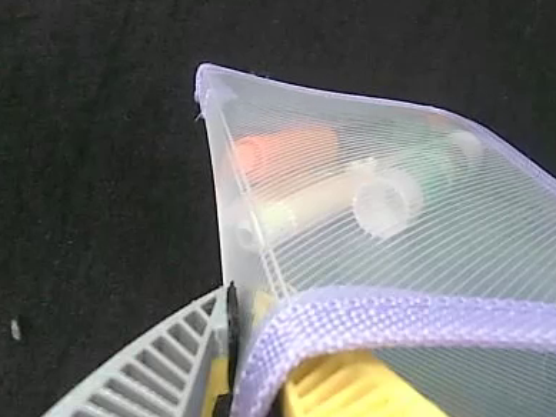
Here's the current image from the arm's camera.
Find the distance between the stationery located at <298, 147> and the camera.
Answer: The camera is 243 mm from the stationery located at <298, 147>.
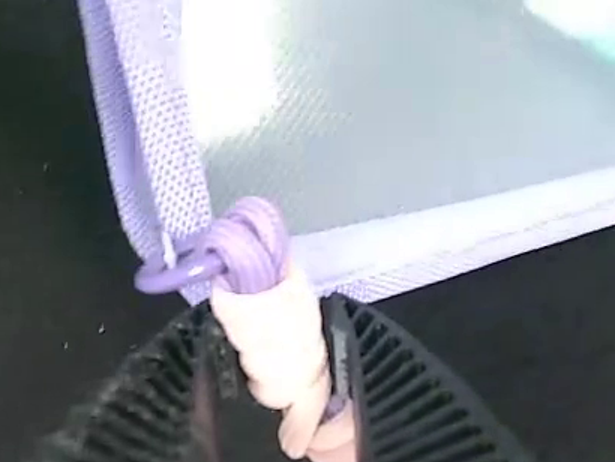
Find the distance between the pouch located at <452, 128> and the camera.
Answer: The camera is 199 mm from the pouch located at <452, 128>.
